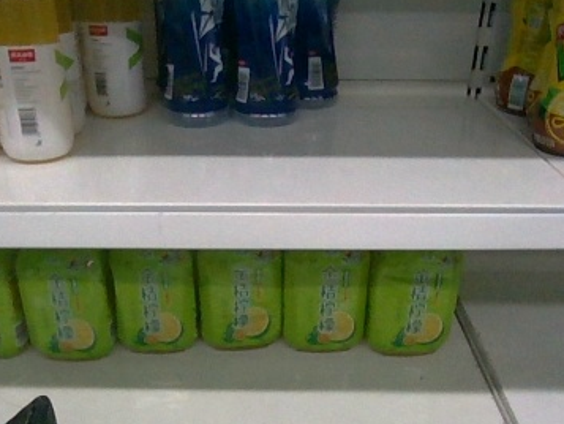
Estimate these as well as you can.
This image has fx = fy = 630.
Question: is the point at (x=108, y=333) nearer to camera compared to the point at (x=49, y=230)
1. Yes
2. No
Answer: 2

Question: In this picture, how far from the camera is the point at (x=105, y=59)?
1. 0.342 m
2. 0.668 m
Answer: 2

Question: How far away from the viewer does the point at (x=94, y=394) sit?
1. 0.318 m
2. 0.460 m
3. 0.665 m
Answer: 3

